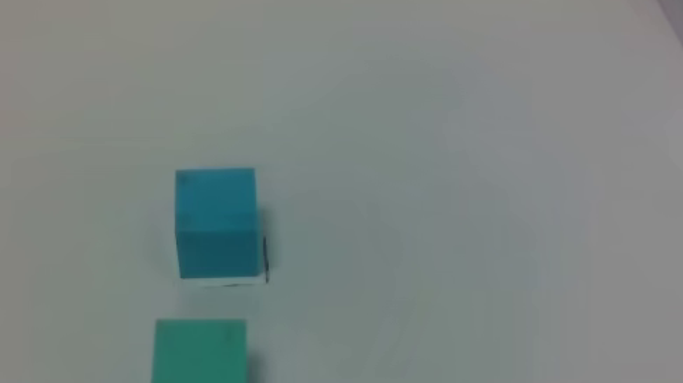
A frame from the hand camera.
gripper aperture needed for the sky-blue cube at (217,221)?
About 41 millimetres across.
Range to the teal-green cube at (200,379)?
About 360 millimetres.
From the camera, how far is the sky-blue cube at (217,221)?
Around 409 millimetres.
